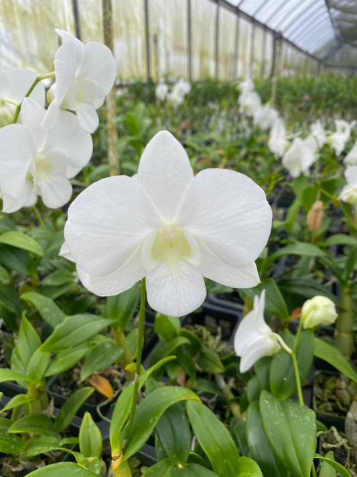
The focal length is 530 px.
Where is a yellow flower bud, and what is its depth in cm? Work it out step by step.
Pixel: (318, 312)
Endpoints: (301, 318), (334, 306)
Size in the image = sqrt((334 - 301)^2 + (318 - 306)^2) = 35 px
True size ≈ 1.8 cm
Distance = focal length * true size / size in the image = 530 * 1.8 / 35 = 27.3 cm
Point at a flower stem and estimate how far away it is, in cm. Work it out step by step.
Pixel: (138, 359)
Endpoints: (124, 446), (144, 277)
Size in the image = sqrt((144 - 124)^2 + (446 - 277)^2) = 170 px
True size ≈ 6.2 cm
Distance = focal length * true size / size in the image = 530 * 6.2 / 170 = 19.3 cm
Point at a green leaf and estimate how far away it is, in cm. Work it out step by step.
Pixel: (153, 414)
Endpoints: (124, 458), (177, 387)
Size in the image = sqrt((177 - 124)^2 + (458 - 387)^2) = 89 px
True size ≈ 3.8 cm
Distance = focal length * true size / size in the image = 530 * 3.8 / 89 = 22.6 cm
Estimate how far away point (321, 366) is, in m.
0.341
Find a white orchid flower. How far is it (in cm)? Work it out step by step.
Pixel: (168, 229)
Endpoints: (65, 237), (270, 221)
Size in the image = sqrt((270 - 65)^2 + (237 - 221)^2) = 206 px
True size ≈ 6.9 cm
Distance = focal length * true size / size in the image = 530 * 6.9 / 206 = 17.8 cm
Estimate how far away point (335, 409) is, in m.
0.314
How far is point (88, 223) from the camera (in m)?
0.172
